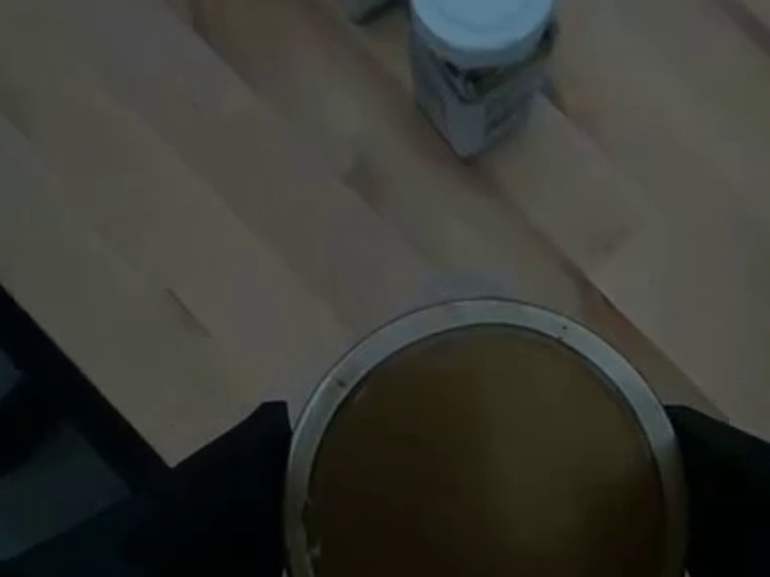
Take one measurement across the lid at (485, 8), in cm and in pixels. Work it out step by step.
Actual size ~ 4.2 cm
Endpoints: (413, 8), (553, 8)
Size in pixels = 553 - 413 = 140 px
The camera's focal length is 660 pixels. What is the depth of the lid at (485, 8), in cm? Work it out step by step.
Depth = focal length * actual size / size in pixels = 660 * 4.2 / 140 = 19.8 cm
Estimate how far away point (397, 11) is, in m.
0.307
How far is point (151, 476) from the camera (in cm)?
30.1
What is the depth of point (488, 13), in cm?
19.7
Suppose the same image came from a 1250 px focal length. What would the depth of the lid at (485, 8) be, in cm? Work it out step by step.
Depth = focal length * actual size / size in pixels = 1250 * 4.2 / 140 = 37.5 cm
